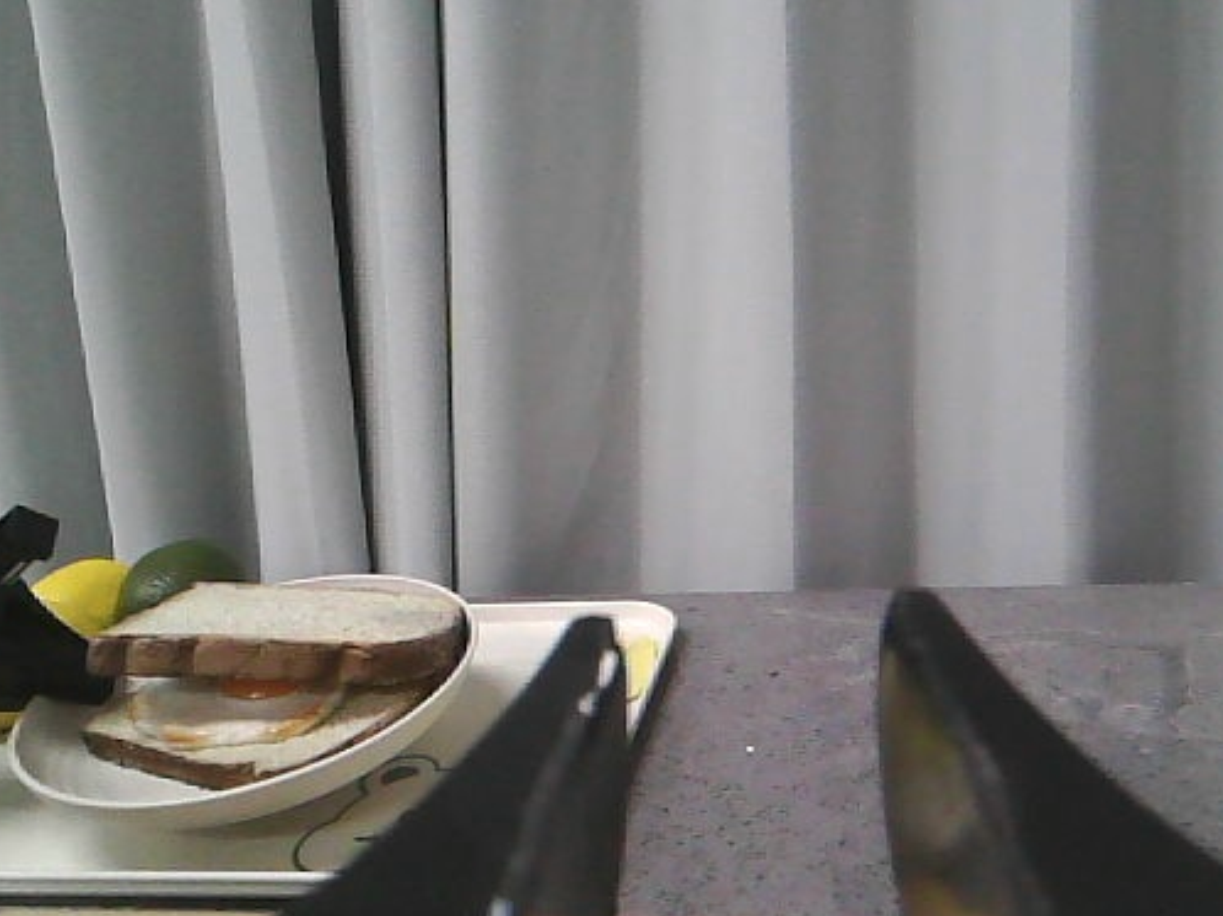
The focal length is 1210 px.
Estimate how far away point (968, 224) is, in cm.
72.9
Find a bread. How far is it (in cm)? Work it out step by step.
Location: (214, 629)
Edges: (112, 628), (463, 639)
Size in pixels = √((463 - 112)² + (639 - 628)²) = 351 px
Real size ≈ 15.4 cm
Distance = focal length × real size / size in pixels = 1210 × 15.4 / 351 = 53.1 cm
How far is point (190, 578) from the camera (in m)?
0.675
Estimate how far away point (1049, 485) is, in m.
0.744
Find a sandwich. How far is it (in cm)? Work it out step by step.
Location: (246, 679)
Edges: (118, 681), (429, 692)
Size in pixels = √((429 - 118)² + (692 - 681)²) = 311 px
Real size ≈ 14.2 cm
Distance = focal length × real size / size in pixels = 1210 × 14.2 / 311 = 55.2 cm
